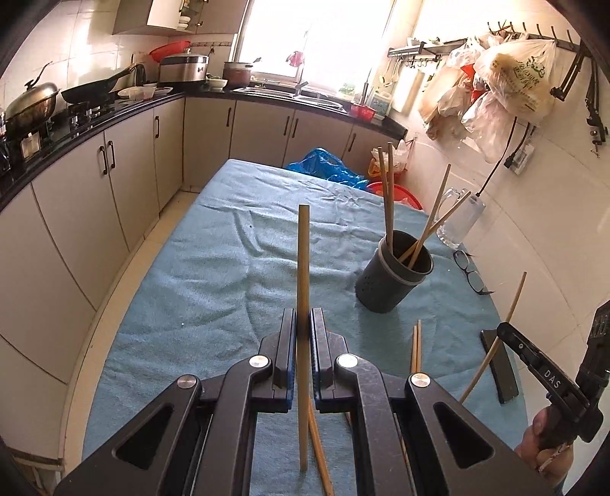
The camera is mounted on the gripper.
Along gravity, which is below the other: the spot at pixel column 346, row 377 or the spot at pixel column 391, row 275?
spot at pixel column 391, row 275

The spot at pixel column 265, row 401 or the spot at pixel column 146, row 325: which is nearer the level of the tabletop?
spot at pixel column 146, row 325

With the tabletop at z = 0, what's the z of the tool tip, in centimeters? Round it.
14

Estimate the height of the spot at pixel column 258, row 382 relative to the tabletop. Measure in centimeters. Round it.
17

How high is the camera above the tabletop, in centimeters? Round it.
26

